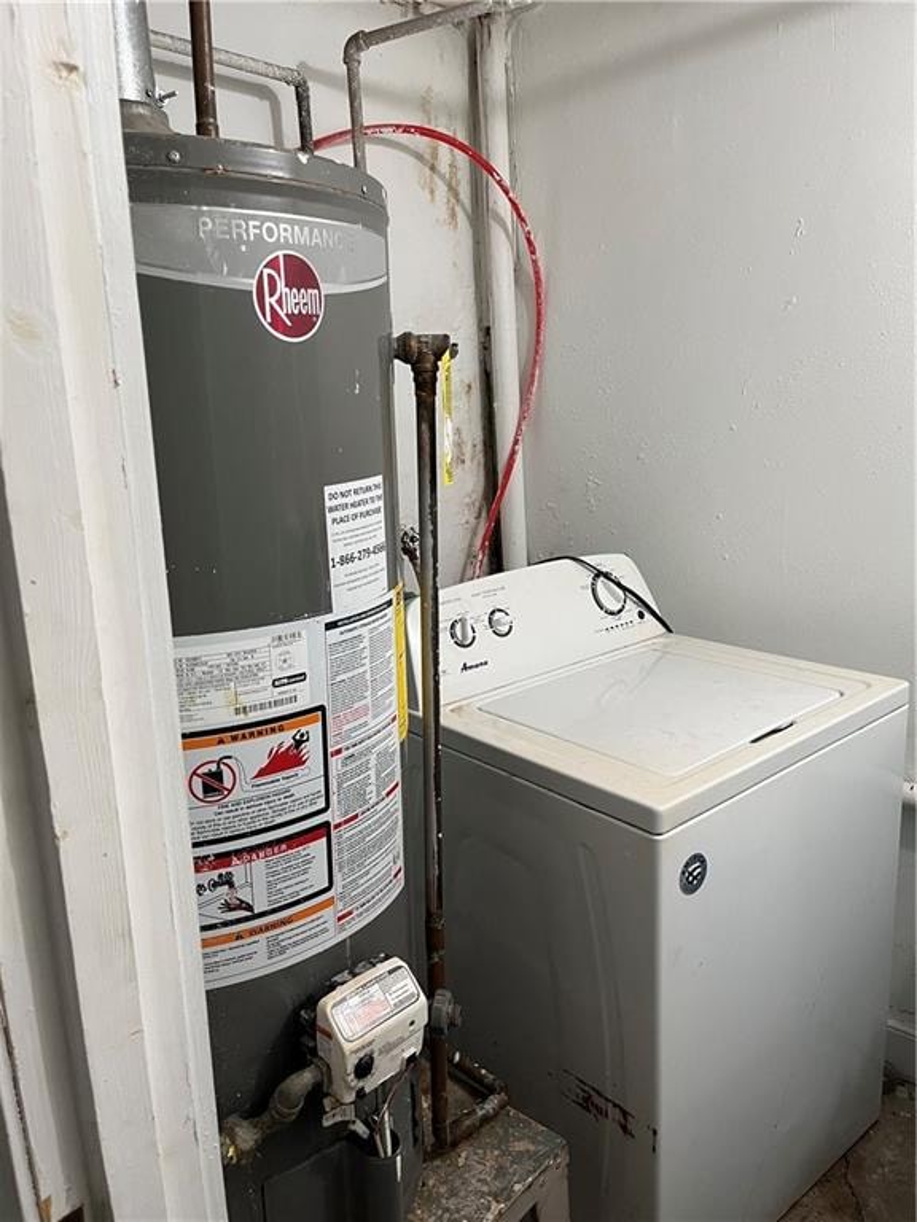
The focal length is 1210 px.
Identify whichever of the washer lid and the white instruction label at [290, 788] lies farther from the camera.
the washer lid
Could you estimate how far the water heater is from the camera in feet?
about 4.2 feet
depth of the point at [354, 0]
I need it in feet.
about 7.0 feet
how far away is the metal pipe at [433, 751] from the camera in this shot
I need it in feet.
about 5.2 feet
